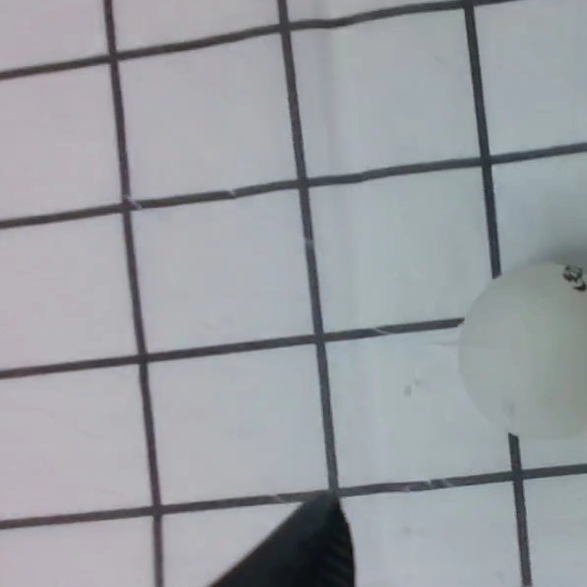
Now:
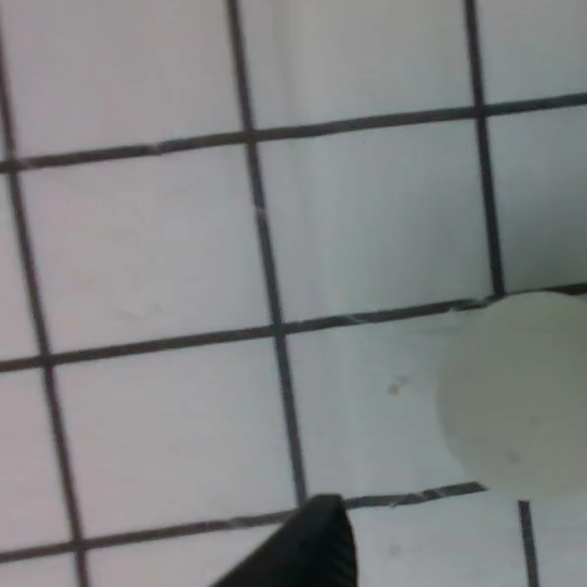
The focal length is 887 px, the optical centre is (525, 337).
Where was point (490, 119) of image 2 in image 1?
[494, 167]
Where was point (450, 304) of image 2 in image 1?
[458, 321]
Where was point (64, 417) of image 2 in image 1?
[152, 405]
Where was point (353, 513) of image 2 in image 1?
[372, 497]
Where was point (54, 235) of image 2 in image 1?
[154, 261]
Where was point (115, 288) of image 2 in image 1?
[197, 302]
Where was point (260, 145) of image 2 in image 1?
[310, 190]
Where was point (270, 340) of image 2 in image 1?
[313, 346]
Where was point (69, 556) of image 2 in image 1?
[149, 519]
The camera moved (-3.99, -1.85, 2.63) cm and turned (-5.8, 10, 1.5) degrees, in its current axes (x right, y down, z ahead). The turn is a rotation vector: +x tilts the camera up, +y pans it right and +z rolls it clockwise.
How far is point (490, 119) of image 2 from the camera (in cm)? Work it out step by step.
Match in image 1: (494, 167)
Lens distortion: small
Corrected for the turn = (494, 167) rotated by (5.8, -10, -1.5) degrees = (328, 70)
Shift in x = 328 − 490 = -162 px
Pixels from centre = 328 − 525 = -197 px
Depth = (focal length × move right − pixels from centre × move ahead) ÷ shift = (887 × (-3.99) − (-197) × 2.63) ÷ (-162) = (-3539.13 − (-518.11)) ÷ (-162) = -3021.02 ÷ (-162) = 18.6 cm
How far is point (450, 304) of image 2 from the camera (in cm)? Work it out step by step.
Match in image 1: (458, 321)
Lens distortion: small
Corrected for the turn = (458, 321) rotated by (5.8, -10, -1.5) degrees = (296, 233)
Shift in x = 296 − 450 = -154 px
Pixels from centre = 296 − 525 = -229 px
Depth = (focal length × move right − pixels from centre × move ahead) ÷ shift = (887 × (-3.99) − (-229) × 2.63) ÷ (-154) = (-3539.13 − (-602.27)) ÷ (-154) = -2936.86 ÷ (-154) = 19.1 cm
